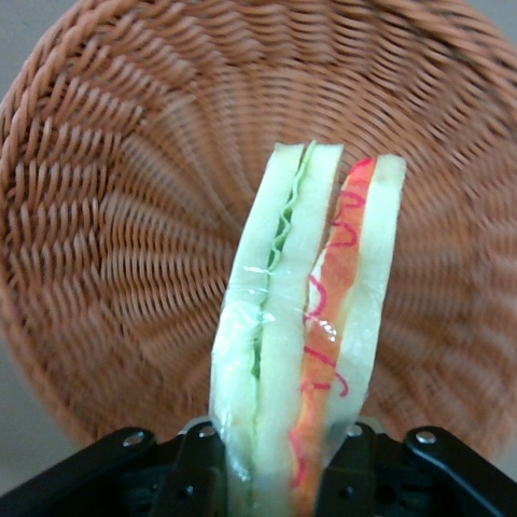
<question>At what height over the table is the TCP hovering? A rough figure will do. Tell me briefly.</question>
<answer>I'd estimate 100 mm.</answer>
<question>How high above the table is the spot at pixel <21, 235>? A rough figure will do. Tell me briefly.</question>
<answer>It's 40 mm up.</answer>
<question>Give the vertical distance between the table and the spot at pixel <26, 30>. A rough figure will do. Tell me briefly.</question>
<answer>It's 0 mm up.</answer>
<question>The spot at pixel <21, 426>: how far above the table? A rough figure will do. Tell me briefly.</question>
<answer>It's 0 mm up.</answer>
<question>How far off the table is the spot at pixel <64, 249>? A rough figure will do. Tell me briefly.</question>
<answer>Its height is 22 mm.</answer>
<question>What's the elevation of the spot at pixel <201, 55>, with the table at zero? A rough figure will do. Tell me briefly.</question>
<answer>Its height is 21 mm.</answer>
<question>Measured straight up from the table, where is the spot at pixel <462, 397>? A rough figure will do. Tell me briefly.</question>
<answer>It's 32 mm up.</answer>
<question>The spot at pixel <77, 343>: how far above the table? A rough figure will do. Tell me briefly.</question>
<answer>Its height is 29 mm.</answer>
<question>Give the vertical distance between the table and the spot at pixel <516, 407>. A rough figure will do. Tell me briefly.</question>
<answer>It's 54 mm up.</answer>
